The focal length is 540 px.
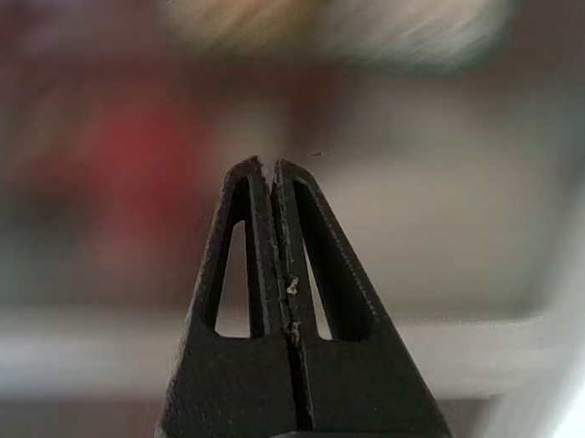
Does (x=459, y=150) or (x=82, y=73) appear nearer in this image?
(x=82, y=73)

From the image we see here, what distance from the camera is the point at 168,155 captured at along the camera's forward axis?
1.388 feet

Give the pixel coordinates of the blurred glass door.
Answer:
(439, 224)

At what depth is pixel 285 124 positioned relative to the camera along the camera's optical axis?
434mm

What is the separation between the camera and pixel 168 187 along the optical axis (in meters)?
0.435

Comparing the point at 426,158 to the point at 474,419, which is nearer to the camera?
the point at 426,158

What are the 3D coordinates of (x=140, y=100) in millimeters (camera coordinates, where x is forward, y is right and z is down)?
(397, -113, -89)

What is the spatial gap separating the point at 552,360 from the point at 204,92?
424 millimetres

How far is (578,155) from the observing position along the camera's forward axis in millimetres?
482

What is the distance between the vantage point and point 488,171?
492mm

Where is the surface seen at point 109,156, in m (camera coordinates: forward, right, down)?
(0.412, -0.142, -0.048)

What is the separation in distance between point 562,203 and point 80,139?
1.348ft

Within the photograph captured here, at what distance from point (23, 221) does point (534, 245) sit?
444 millimetres

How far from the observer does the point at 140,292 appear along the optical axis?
47.2 centimetres

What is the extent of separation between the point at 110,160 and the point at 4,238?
0.114 m

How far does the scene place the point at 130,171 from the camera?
1.383 feet

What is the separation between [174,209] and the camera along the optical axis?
0.445m

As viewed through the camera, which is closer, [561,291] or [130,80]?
[130,80]
